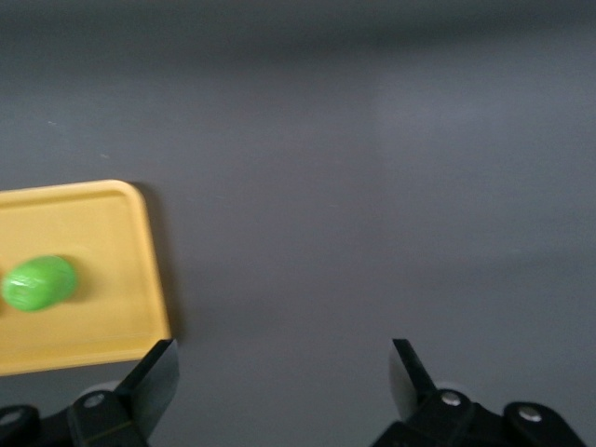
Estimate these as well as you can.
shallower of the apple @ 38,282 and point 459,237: apple @ 38,282
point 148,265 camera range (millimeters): 513
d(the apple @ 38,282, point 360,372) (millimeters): 488
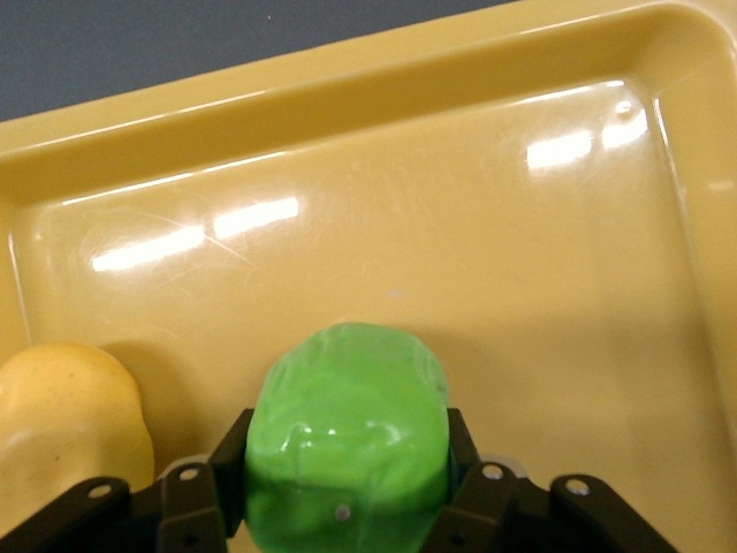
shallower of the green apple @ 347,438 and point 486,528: point 486,528
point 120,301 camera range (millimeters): 195
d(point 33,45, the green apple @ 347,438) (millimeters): 225
